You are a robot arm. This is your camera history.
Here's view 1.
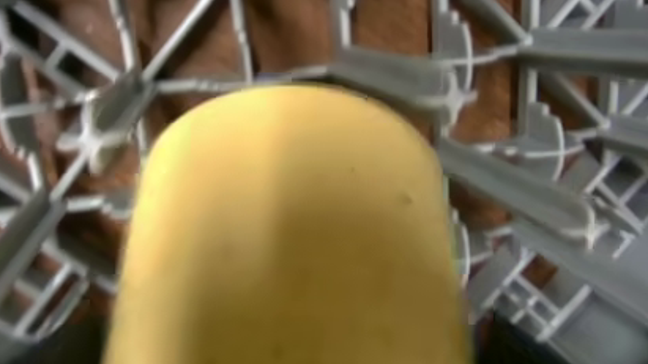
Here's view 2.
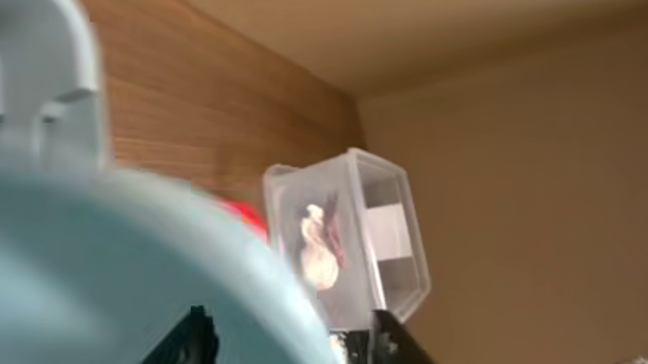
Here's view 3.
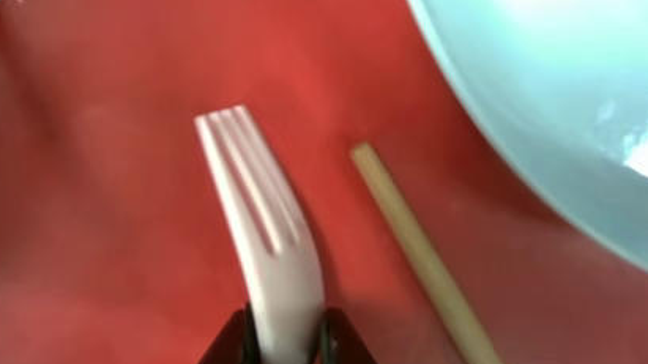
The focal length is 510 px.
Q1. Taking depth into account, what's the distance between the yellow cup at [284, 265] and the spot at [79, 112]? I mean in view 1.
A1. approx 0.133 metres

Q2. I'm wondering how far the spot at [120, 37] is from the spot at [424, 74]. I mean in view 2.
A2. Best guess: 0.692 metres.

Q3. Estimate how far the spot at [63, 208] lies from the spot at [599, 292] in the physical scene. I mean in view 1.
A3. Best guess: 0.222 metres.

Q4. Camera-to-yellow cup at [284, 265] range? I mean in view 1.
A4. Estimated at 0.079 metres.

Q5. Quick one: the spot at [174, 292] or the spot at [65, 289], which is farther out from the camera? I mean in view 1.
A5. The spot at [65, 289] is the farther one.

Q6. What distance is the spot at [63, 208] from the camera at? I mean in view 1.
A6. About 0.168 metres.

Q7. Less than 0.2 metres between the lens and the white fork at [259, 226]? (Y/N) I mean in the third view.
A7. Y

